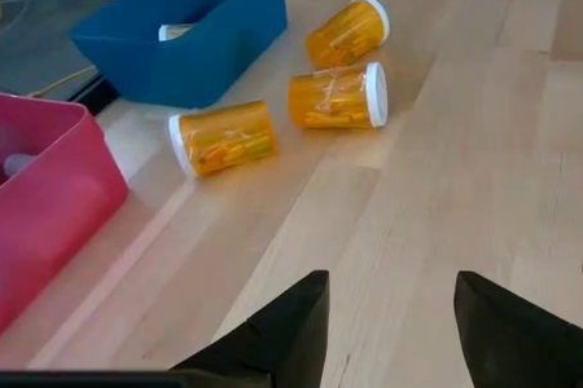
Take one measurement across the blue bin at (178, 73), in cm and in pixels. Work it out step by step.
Actual size ≈ 16.9 cm
Edges: (78, 47), (267, 47)
Apparent size = 267 − 78 = 189 px
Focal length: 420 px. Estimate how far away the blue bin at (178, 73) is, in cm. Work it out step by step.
Distance = focal length × actual size ÷ apparent size = 420 × 16.9 ÷ 189 = 37.6 cm
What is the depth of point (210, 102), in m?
0.379
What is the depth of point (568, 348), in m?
0.066
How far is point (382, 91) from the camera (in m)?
0.317
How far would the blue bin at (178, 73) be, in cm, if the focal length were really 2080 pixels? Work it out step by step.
Distance = focal length × actual size ÷ apparent size = 2080 × 16.9 ÷ 189 = 186.0 cm
